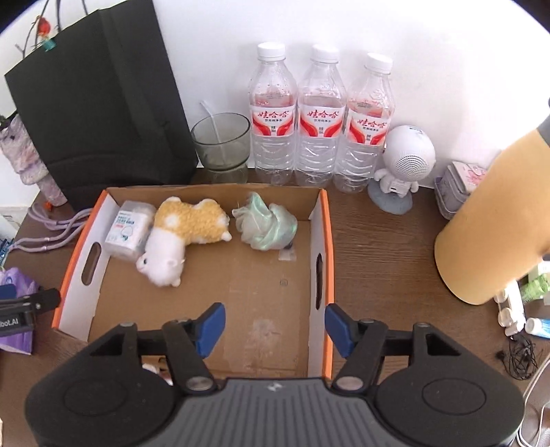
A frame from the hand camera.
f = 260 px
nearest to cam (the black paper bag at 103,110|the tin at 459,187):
black paper bag
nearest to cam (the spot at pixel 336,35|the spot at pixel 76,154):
spot at pixel 336,35
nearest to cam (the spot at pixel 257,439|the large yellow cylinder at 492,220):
spot at pixel 257,439
